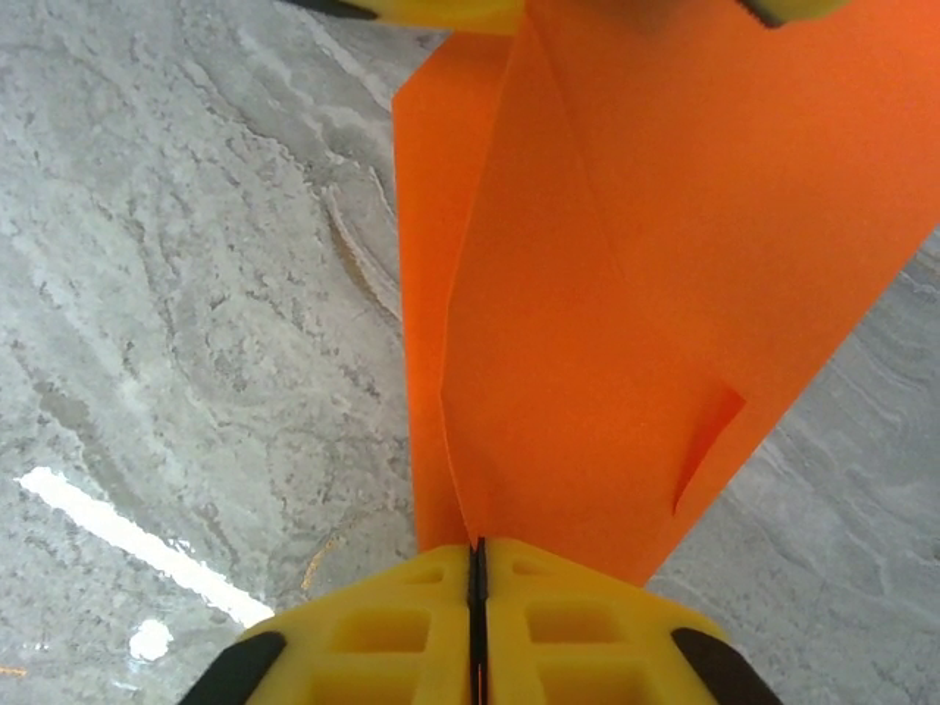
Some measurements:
How far must the end effector travel sideways and vertically to aim directly at the orange paper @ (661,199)? Answer: Right: 0.035 m, up: 0.052 m
How far must the end effector move forward until its tips are level with the orange paper? Answer: 0.040 m
